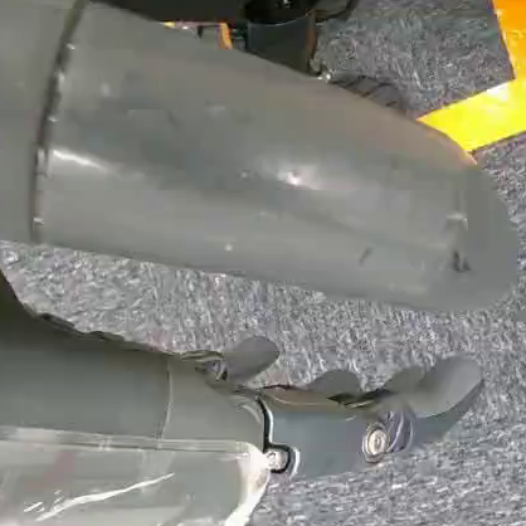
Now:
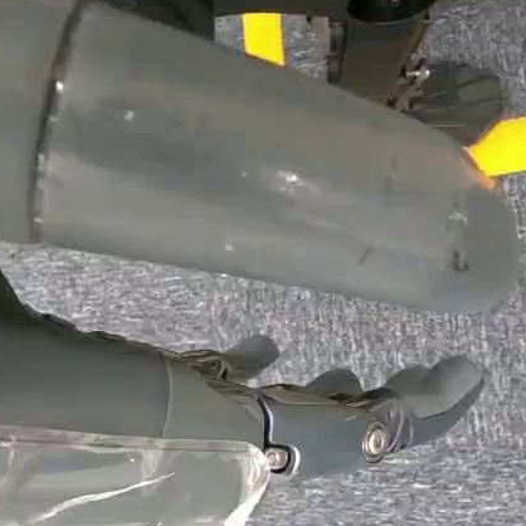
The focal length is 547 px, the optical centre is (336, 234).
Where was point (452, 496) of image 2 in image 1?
[430, 488]
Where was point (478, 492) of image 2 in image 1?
[454, 478]
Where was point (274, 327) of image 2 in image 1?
hidden
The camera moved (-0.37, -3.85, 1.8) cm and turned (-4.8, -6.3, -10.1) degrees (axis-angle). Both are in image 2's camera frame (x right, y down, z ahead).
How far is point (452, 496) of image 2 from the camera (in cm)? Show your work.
In image 1: (430, 488)
Lens distortion: small
Without the rotation = (430, 488) rotated by (4.8, 6.3, 10.1) degrees = (447, 456)
Parallax in y = 456 − 496 = -40 px
Pixels from centre = 456 − 234 = 222 px
Depth = (focal length × move down − pixels from centre × move ahead) ÷ parallax = (547 × (-3.85) − 222 × 1.8) ÷ (-40) = (-2105.95 − 399.6) ÷ (-40) = -2505.55 ÷ (-40) = 62.6 cm
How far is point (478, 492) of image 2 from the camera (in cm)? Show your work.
In image 1: (454, 478)
Lens distortion: small
Without the rotation = (454, 478) rotated by (4.8, 6.3, 10.1) degrees = (472, 452)
Parallax in y = 452 − 492 = -40 px
Pixels from centre = 452 − 234 = 218 px
Depth = (focal length × move down − pixels from centre × move ahead) ÷ parallax = (547 × (-3.85) − 218 × 1.8) ÷ (-40) = (-2105.95 − 392.4) ÷ (-40) = -2498.35 ÷ (-40) = 62.5 cm
